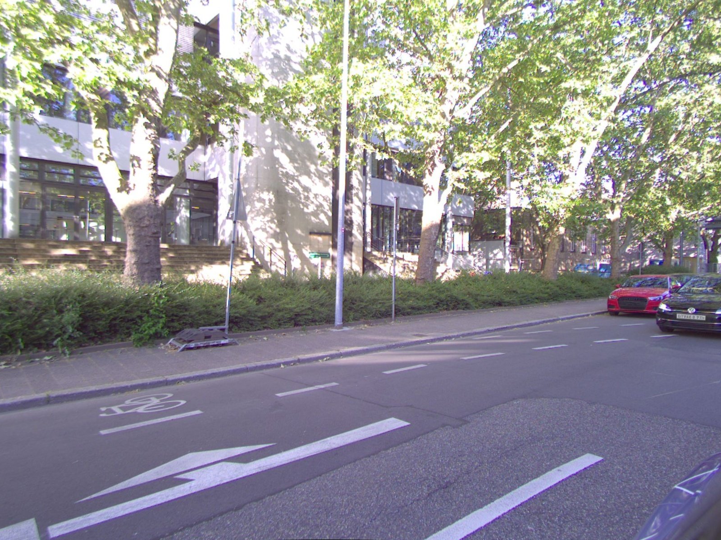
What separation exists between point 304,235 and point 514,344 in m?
12.3

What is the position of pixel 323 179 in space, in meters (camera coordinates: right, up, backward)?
(-1.73, 4.05, -20.62)

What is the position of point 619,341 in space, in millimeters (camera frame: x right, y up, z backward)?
(5367, -1436, -9738)

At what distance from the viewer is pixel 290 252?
19446 mm

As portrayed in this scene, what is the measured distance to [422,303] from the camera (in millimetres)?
13101

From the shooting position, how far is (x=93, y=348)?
277 inches

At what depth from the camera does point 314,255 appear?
20.3 metres

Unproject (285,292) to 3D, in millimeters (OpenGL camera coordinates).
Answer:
(-1858, -542, -10995)

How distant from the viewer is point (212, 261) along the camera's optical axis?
53.6 ft

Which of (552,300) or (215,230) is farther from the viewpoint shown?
(215,230)

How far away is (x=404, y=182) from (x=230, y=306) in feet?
80.3

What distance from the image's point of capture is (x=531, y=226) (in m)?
50.6

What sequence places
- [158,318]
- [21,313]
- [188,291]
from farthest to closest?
[188,291] > [158,318] > [21,313]

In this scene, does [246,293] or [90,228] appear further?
[90,228]

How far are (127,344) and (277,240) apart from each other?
11.9m

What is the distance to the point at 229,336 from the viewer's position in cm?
876

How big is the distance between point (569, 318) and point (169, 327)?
12042 millimetres

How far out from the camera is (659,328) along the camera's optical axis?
39.7 ft

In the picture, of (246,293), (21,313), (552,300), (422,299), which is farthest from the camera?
(552,300)

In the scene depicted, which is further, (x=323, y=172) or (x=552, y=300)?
(x=323, y=172)

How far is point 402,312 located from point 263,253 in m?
8.36

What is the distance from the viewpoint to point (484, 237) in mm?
47656

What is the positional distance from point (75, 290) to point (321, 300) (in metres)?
5.33
